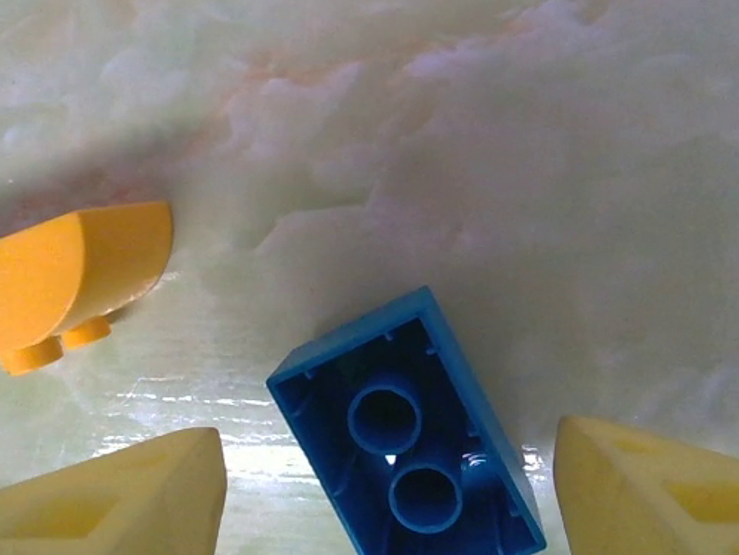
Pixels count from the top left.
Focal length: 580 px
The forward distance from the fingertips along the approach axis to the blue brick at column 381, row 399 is 2.1 cm.
